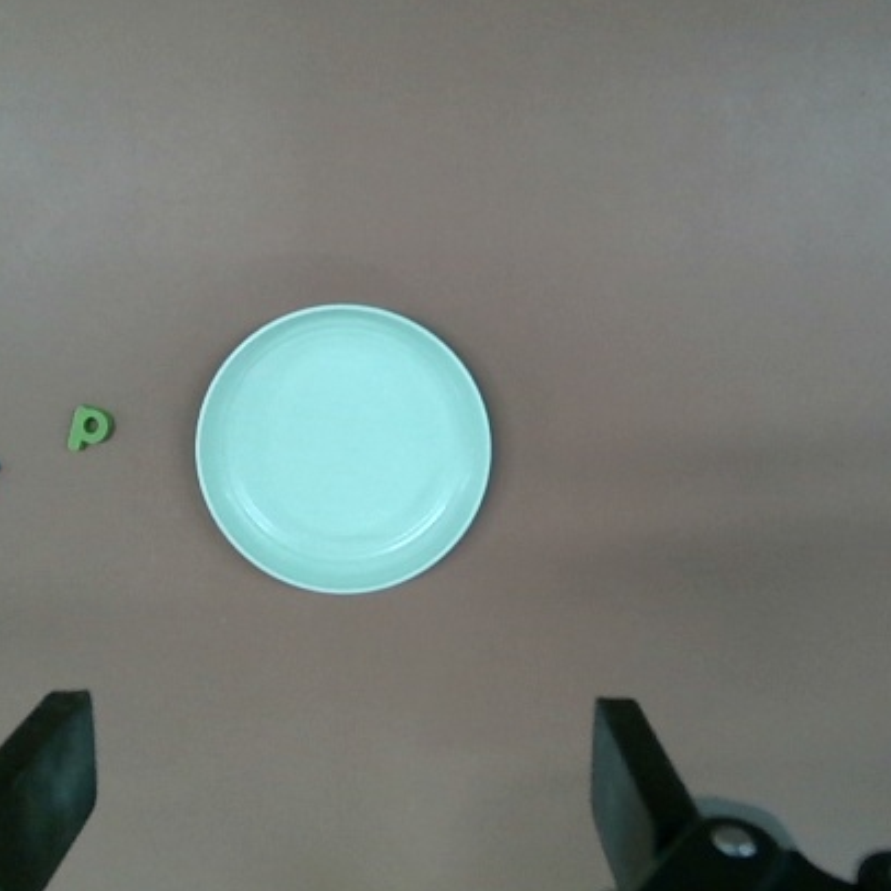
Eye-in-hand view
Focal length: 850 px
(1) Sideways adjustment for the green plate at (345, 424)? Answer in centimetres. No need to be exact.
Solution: left 3
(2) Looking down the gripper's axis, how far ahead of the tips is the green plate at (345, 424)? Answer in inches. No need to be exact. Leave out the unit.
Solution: 17
